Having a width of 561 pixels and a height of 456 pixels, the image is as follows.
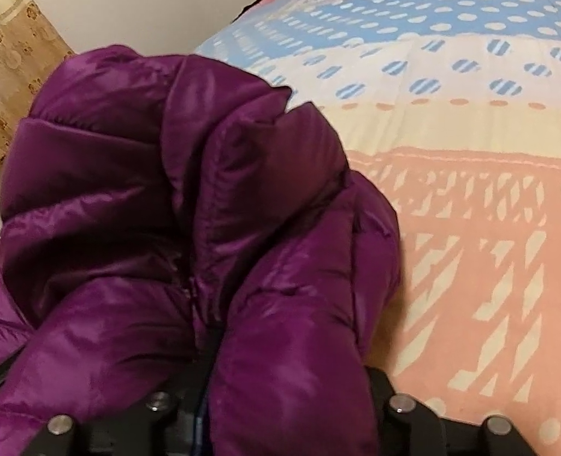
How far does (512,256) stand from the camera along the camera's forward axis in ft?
0.394

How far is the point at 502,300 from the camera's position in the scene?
0.110 meters

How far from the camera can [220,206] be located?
105 millimetres

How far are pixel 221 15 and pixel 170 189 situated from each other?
2.124m

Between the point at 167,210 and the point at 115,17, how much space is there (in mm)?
1838

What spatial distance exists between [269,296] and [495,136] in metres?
0.184

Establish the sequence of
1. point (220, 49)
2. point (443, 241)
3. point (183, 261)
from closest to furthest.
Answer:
1. point (183, 261)
2. point (443, 241)
3. point (220, 49)

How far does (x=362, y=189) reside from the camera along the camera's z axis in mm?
143

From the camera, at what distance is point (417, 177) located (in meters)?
0.181

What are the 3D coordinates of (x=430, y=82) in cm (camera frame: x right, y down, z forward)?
(13.0, -12.9, 24.8)

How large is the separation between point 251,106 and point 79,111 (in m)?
0.064

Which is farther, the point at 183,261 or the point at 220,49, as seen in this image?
the point at 220,49

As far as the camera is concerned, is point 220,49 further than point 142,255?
Yes

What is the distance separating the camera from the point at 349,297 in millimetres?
100

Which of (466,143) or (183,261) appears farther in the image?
(466,143)

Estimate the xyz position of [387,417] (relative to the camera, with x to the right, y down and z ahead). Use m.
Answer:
(0.027, 0.047, 0.070)

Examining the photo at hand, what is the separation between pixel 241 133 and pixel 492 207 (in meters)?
0.129

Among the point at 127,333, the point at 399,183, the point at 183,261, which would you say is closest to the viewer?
the point at 127,333

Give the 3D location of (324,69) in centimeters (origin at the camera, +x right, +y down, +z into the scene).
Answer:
(5.1, -18.2, 34.5)

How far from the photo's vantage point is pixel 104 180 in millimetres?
108

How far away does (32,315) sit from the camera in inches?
4.56

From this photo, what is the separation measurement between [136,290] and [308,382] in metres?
0.071

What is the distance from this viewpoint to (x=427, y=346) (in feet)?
0.369
